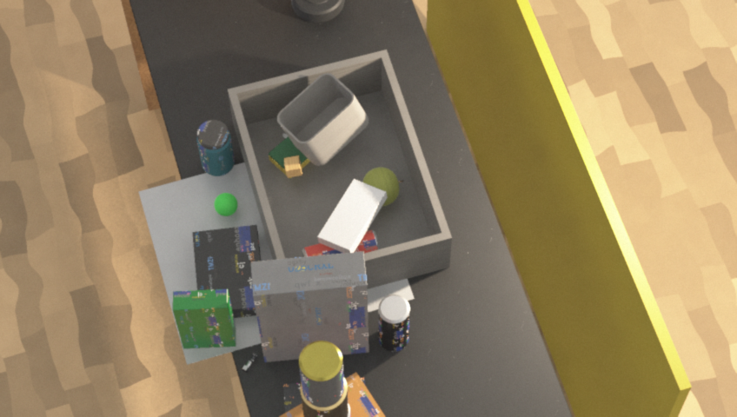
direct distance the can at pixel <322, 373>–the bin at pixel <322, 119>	0.70 m
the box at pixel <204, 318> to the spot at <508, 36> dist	0.88 m
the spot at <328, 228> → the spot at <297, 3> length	0.51 m
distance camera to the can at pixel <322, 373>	2.50 m
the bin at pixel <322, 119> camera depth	3.06 m
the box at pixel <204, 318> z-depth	2.79 m
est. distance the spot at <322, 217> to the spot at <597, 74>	1.21 m
